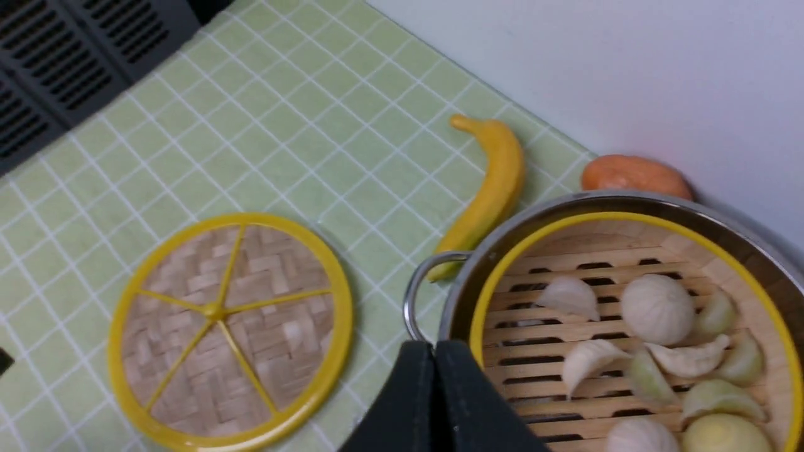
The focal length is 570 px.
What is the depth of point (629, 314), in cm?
41.8
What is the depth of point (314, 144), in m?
0.59
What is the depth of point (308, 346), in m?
0.46
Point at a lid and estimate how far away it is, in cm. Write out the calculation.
Position in the image: (230, 338)
Edges: (111, 335), (351, 327)
Apparent size = sqrt((351 - 111)**2 + (335 - 327)**2) = 240 px
Actual size ~ 20.5 cm
Distance from the camera = focal length * actual size / apparent size = 570 * 20.5 / 240 = 48.7 cm
